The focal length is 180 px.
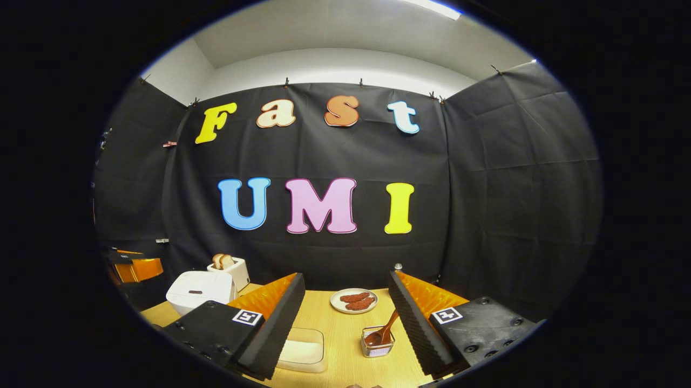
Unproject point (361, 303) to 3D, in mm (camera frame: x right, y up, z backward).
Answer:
(65, -498, -594)

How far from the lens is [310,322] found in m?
0.470

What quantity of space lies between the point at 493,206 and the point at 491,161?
292 millimetres

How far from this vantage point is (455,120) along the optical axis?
3.148 feet

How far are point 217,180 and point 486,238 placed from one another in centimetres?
151.9

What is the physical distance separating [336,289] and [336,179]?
684mm

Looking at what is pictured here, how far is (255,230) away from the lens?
81.5cm

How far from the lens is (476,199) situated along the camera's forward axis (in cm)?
79.3

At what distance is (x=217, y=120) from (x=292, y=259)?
107.0cm

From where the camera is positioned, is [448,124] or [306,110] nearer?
[306,110]

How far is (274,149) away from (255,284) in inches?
33.21

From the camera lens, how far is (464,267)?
2.529 feet

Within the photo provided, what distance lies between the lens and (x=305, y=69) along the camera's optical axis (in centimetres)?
93.8

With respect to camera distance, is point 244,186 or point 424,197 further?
point 424,197

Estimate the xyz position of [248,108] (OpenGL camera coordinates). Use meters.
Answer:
(-0.605, 0.627, -0.803)

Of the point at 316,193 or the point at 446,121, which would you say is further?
the point at 446,121

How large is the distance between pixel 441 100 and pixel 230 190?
68.68 inches

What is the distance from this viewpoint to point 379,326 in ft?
1.433

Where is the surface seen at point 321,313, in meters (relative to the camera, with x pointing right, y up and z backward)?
(-0.098, -0.520, -0.535)

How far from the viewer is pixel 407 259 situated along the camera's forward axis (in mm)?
901

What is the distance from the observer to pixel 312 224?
0.860 metres
